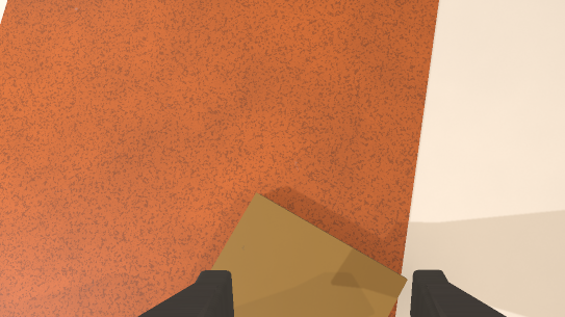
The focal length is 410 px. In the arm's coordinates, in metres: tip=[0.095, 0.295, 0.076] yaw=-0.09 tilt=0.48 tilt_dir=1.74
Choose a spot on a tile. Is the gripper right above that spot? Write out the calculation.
Tile: pixel (299, 314)
Where the gripper would land: (331, 286)
Error right in the image ≈ -0.014 m
Error up in the image ≈ -0.011 m
Image right, in the arm's axes = (cos(yaw), sin(yaw)) = (cos(-0.09), sin(-0.09)) = (0.996, -0.090)
Image up, in the arm's axes = (-sin(yaw), cos(yaw)) = (0.090, 0.996)
Move = error right × image right + error up × image up = -0.014 × (0.996, -0.090) + (-0.011) × (0.090, 0.996) = (-0.015, -0.010) m
New position = tip + move = (0.095, 0.295) + (-0.015, -0.010) = (0.080, 0.285) m
Length of the move = √((-0.015)² + (-0.010)²) = 0.018 m
Lined up (within 0.02 m)? 0.018 < 0.02, so yes
